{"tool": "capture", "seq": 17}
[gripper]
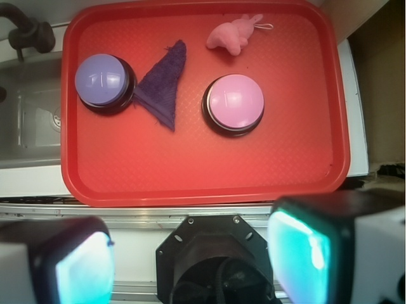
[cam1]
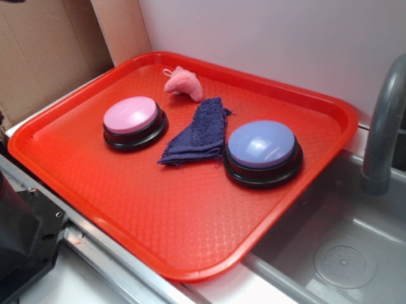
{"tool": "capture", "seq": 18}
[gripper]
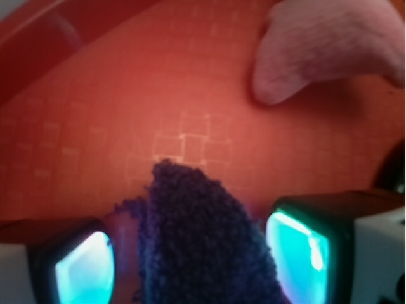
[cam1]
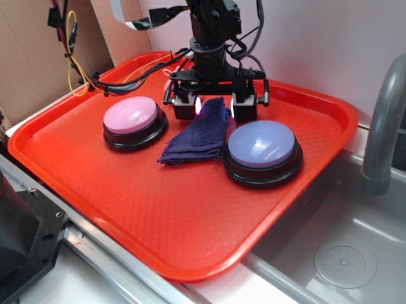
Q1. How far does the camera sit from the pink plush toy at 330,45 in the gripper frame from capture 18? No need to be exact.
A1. 51 mm

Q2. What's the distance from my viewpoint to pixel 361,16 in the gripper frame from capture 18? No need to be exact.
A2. 46 mm

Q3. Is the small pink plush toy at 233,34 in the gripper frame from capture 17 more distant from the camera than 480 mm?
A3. nope

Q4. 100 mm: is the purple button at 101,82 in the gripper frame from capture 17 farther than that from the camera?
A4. yep

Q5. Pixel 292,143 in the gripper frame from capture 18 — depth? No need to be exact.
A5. 79 mm

